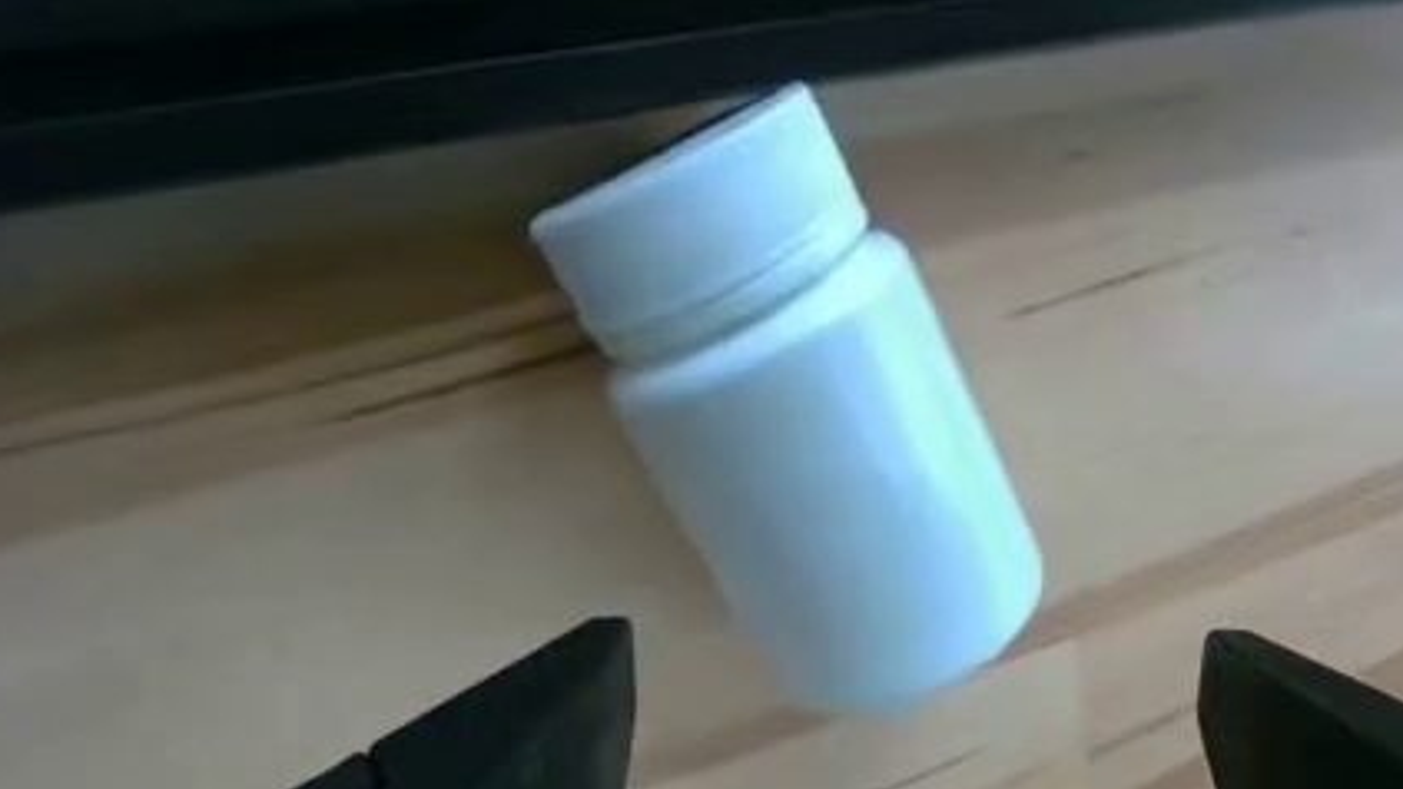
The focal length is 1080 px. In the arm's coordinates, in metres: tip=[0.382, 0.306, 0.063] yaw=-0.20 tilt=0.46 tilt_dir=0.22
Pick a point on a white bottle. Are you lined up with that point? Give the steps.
White bottle: pixel (804, 422)
Spot straight below the gripper: (847, 629)
Offset right in the image ≈ -0.006 m
Offset up in the image ≈ 0.026 m
Image right, in the arm's axes = (cos(yaw), sin(yaw)) = (cos(-0.20), sin(-0.20)) = (0.980, -0.199)
Image up, in the arm's axes = (-sin(yaw), cos(yaw)) = (0.199, 0.980)
Move = offset right * image right + offset up * image up = -0.006 * (0.980, -0.199) + 0.026 * (0.199, 0.980) = (-0.001, 0.027) m
Goal = tip + move = (0.382, 0.306) + (-0.001, 0.027) = (0.381, 0.333) m
Distance to move = sqrt((-0.001)^2 + 0.027^2) = 0.027 m
Lined up (within 0.02 m)? 0.027 >= 0.02, so no
